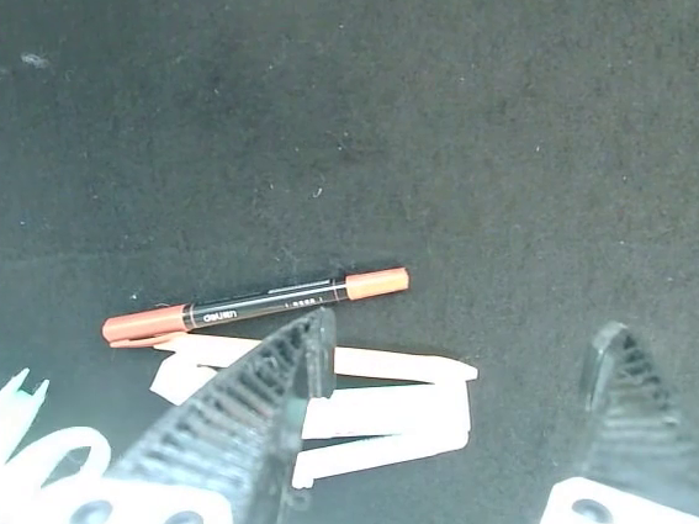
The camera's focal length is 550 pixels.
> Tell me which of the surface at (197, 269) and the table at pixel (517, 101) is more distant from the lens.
surface at (197, 269)
